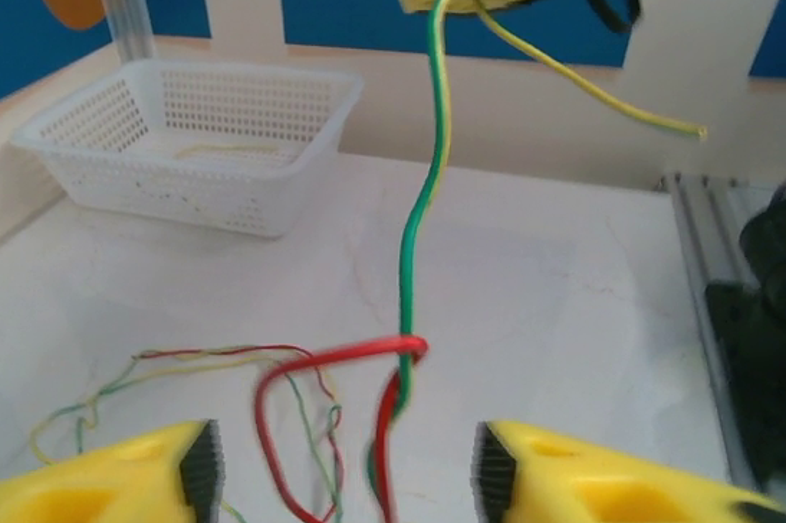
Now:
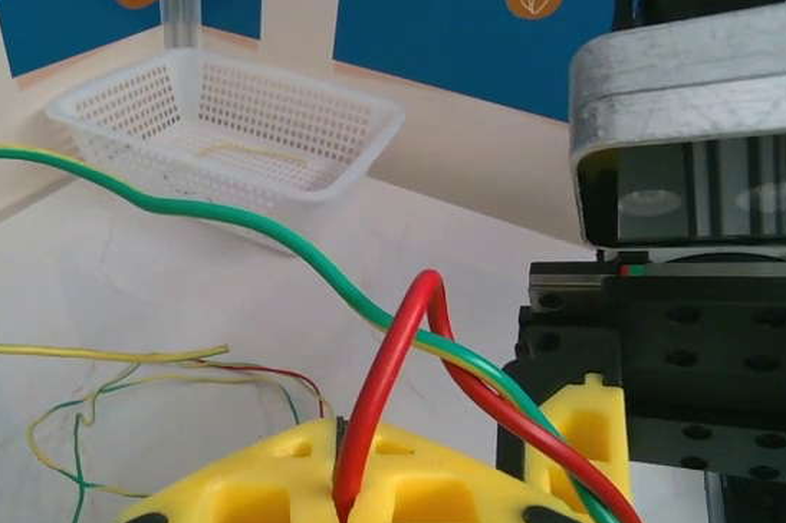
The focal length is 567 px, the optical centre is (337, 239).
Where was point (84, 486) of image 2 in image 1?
hidden
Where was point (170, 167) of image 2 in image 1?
[139, 172]
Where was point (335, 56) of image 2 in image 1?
[287, 40]
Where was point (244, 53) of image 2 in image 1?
[199, 54]
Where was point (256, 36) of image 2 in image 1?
[207, 35]
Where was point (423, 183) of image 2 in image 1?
[396, 149]
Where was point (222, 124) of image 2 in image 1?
[190, 128]
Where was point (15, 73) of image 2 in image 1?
out of view
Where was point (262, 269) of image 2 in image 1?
[246, 256]
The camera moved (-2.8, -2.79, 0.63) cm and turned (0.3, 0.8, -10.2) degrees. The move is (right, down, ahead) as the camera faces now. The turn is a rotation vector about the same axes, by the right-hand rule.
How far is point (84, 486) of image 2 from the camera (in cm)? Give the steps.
Match in image 1: hidden, so can't triangulate
Depth by eye ≈ 38.3 cm
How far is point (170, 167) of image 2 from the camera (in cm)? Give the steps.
Match in image 1: (139, 172)
Lens distortion: small
With the camera's turn undone = (139, 172) rotated by (-0.3, -0.8, 10.2) degrees = (145, 140)
Shift in y = 140 - 167 = -27 px
Pixels from centre = 140 - 239 = -99 px
Depth = (focal length * move down - pixels from centre * move ahead) / shift = (567 * (-2.79) - (-99) * 0.63) / (-27) = (-1581.93 - (-62.37)) / (-27) = -1519.56 / (-27) = 56.3 cm
